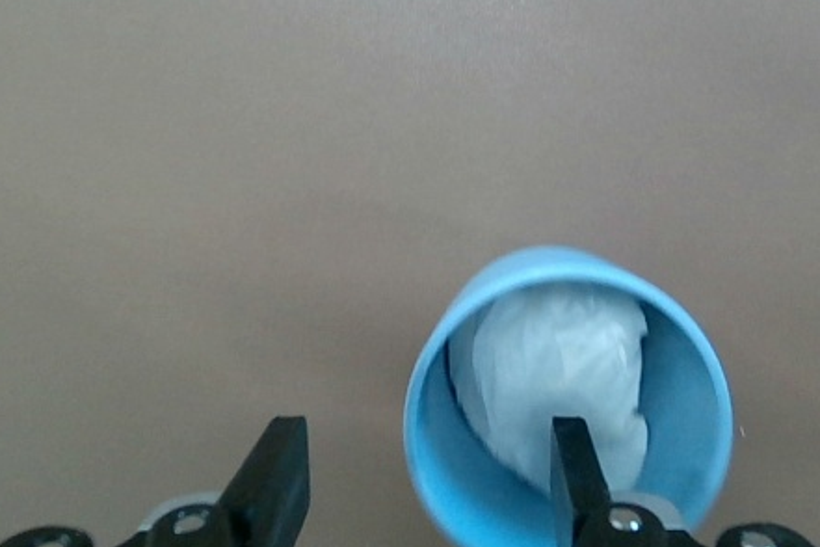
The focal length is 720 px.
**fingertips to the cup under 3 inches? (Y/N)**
Y

